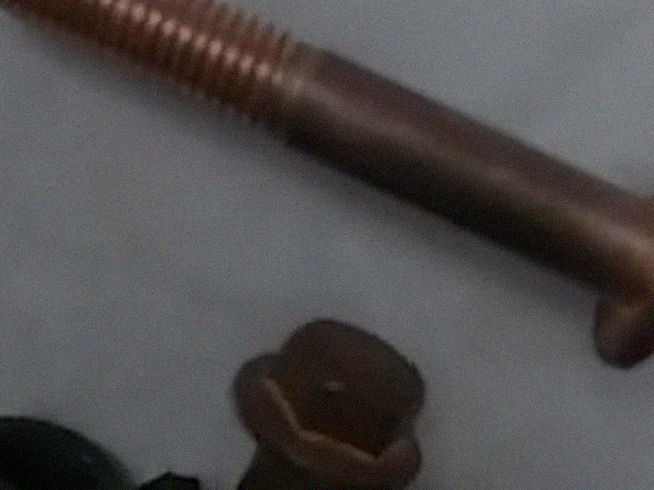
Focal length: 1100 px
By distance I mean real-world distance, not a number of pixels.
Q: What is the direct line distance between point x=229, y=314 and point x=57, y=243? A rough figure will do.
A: 2 centimeters
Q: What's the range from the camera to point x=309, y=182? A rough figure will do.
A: 12 centimeters
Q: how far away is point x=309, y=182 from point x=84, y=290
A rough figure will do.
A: 3 centimeters
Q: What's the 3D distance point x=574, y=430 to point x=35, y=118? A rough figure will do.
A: 7 centimeters
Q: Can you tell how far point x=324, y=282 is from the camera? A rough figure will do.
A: 12 centimeters
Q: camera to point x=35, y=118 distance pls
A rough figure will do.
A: 12 centimeters
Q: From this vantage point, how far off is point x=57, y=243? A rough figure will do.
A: 12 centimeters
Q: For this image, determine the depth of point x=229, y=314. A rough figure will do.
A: 12 centimeters
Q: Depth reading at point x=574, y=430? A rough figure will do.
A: 13 centimeters
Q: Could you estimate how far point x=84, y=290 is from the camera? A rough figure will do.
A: 12 centimeters
